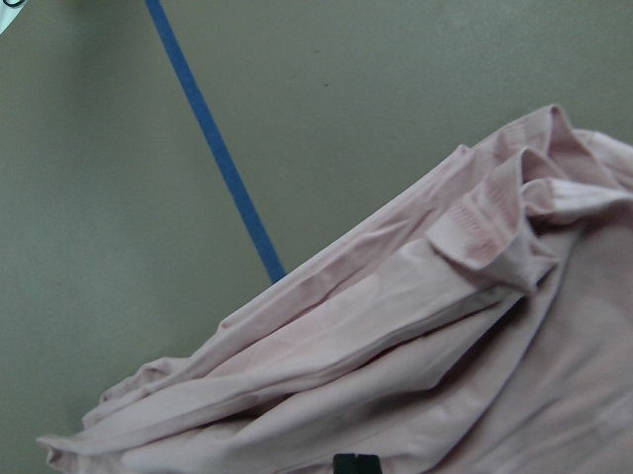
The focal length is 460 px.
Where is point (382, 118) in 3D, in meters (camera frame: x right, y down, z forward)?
(0.033, -0.060, 0.237)

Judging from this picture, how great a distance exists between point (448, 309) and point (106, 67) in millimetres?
284

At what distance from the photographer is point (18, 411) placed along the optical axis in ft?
1.038

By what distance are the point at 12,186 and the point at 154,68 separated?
15.0cm

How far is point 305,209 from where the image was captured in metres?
0.249

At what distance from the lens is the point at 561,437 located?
191 mm

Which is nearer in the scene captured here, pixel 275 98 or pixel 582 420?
pixel 582 420

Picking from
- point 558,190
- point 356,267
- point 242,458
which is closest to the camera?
point 558,190

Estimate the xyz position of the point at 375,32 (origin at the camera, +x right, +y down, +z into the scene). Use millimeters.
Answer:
(31, -108, 243)

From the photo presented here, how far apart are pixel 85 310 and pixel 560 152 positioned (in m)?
0.291

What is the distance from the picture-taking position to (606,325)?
0.190 meters

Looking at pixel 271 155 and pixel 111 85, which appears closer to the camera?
pixel 271 155

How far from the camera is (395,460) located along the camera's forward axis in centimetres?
19.4

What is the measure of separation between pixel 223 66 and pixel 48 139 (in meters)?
0.152

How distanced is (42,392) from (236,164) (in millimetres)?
208

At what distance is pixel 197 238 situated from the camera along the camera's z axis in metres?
0.273

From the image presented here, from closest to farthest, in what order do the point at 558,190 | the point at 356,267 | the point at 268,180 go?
the point at 558,190
the point at 356,267
the point at 268,180

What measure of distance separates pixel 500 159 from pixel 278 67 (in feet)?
0.445

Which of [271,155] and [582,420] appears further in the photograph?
[271,155]

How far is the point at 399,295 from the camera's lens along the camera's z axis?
0.620 ft

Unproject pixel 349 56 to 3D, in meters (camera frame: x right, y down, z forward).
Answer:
(0.017, -0.097, 0.247)

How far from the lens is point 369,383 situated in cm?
18.4

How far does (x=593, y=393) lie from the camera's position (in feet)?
0.618
